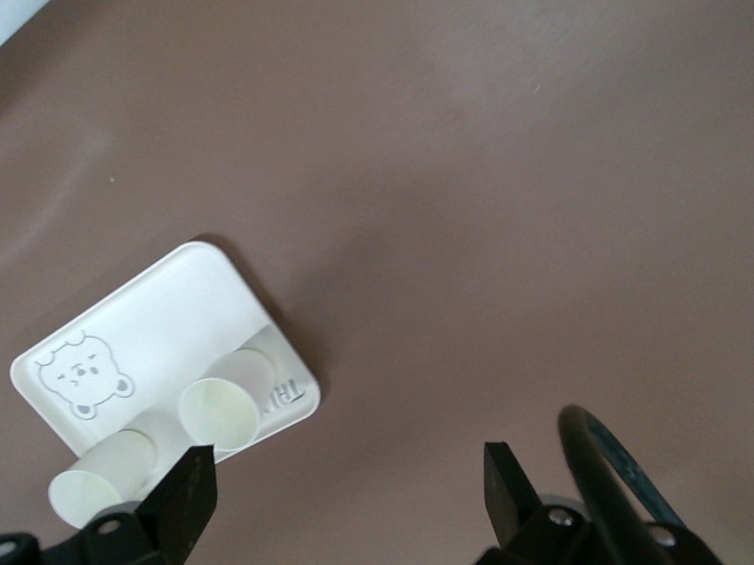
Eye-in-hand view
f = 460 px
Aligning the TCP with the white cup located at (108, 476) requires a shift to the left.
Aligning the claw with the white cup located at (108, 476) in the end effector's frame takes 25.6 cm left and 16.3 cm down.
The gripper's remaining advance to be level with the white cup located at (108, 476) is 27.0 cm.
